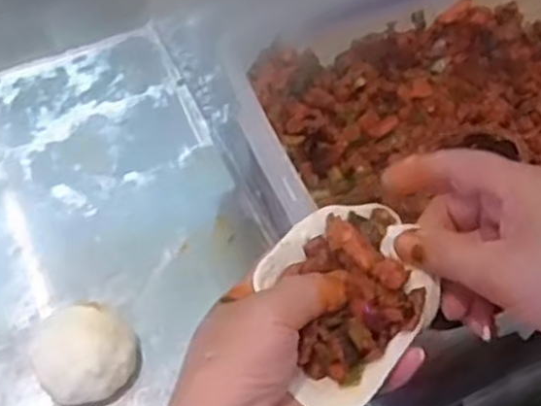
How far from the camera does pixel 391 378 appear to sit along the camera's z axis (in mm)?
346

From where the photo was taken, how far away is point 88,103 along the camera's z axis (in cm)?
72.9

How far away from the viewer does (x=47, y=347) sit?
552mm

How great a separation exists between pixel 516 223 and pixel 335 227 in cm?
8.3

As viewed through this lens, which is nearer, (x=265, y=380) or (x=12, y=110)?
(x=265, y=380)

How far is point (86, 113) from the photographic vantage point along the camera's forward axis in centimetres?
72.1

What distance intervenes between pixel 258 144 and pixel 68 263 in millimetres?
220

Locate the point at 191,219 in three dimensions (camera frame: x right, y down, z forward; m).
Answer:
(-0.067, 0.014, 0.656)

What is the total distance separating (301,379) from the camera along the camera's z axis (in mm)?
357

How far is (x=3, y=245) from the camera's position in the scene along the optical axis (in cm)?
64.1

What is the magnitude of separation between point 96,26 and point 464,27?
14.57 inches

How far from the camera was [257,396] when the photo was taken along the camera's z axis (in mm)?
313

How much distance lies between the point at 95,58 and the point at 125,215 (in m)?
0.194

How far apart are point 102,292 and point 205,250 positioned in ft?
0.295

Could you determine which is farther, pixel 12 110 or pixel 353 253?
pixel 12 110

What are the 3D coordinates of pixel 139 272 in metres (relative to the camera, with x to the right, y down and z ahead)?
(-0.107, 0.056, 0.628)

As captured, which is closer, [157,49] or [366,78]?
[366,78]

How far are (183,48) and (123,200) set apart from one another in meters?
0.186

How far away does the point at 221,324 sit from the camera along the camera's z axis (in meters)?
0.332

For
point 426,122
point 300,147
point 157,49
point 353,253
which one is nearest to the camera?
point 353,253

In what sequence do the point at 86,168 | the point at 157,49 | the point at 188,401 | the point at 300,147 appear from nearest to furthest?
1. the point at 188,401
2. the point at 300,147
3. the point at 86,168
4. the point at 157,49

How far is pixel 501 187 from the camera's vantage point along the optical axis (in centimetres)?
34.9

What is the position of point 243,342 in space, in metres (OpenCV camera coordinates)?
(-0.011, 0.057, 0.316)
